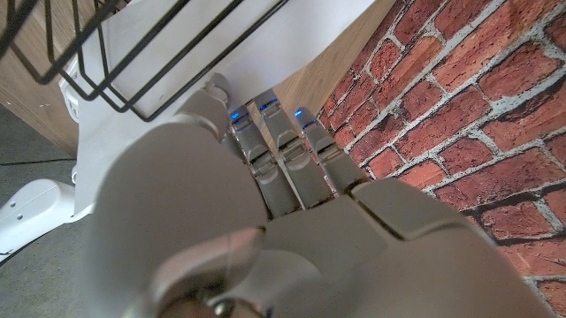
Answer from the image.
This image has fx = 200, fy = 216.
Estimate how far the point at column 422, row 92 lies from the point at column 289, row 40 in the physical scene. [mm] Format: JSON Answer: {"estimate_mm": 460}
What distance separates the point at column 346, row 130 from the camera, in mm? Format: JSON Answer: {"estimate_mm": 663}
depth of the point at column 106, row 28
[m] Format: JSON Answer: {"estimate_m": 0.213}
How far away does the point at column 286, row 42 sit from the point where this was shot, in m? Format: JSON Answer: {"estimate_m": 0.130}
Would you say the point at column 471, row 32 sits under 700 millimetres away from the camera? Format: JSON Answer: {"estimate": true}
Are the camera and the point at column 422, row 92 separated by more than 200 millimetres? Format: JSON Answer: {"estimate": true}
